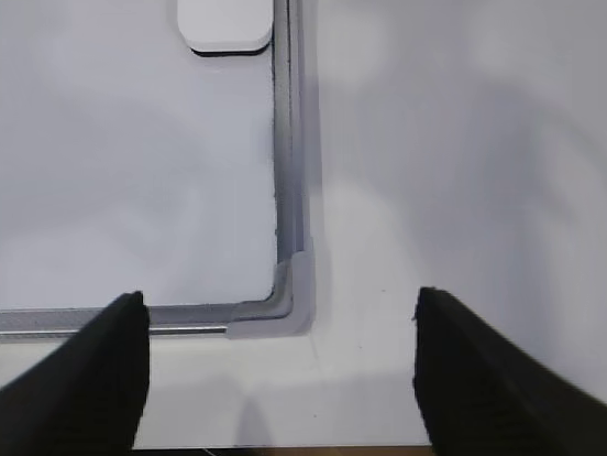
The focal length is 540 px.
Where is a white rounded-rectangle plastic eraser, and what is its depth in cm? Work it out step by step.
Location: (225, 3)
Endpoints: (177, 10), (273, 10)
Size in pixels = 273 - 177 = 96 px
Actual size ~ 6.2 cm
Depth = focal length * actual size / size in pixels = 540 * 6.2 / 96 = 34.9 cm
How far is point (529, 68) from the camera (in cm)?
36.0
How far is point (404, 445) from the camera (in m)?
0.291
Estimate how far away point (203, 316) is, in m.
0.304
